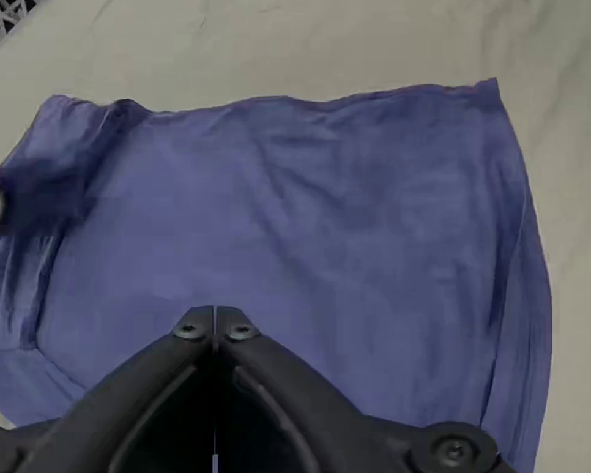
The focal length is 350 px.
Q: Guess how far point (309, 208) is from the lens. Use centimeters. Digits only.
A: 26.2
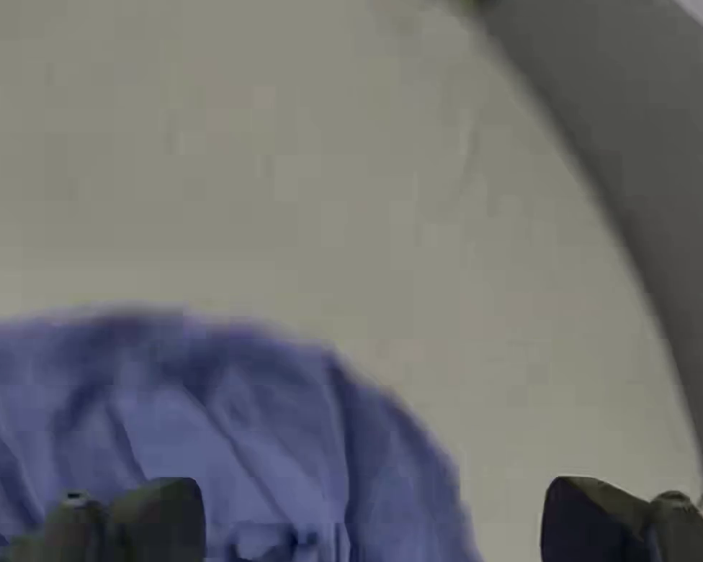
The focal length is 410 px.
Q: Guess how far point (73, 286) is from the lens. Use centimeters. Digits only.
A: 22.8
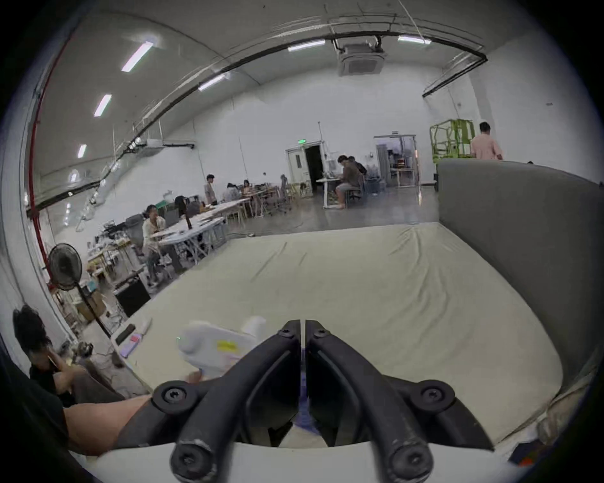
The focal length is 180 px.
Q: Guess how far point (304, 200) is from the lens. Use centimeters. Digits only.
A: 665.5
